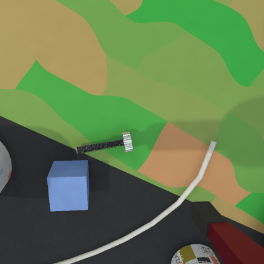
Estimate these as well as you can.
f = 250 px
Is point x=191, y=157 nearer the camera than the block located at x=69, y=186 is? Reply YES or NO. NO
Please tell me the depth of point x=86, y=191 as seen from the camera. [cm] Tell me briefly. 22.2 cm.
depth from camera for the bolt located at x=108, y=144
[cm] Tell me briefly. About 23.5 cm from the camera.
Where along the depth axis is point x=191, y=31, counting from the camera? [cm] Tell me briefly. 22.4 cm from the camera.
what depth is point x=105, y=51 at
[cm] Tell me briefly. Roughly 21.9 cm from the viewpoint.
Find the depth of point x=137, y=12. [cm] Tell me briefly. Roughly 21.3 cm from the viewpoint.
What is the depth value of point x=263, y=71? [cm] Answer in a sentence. I'd say 24.4 cm.
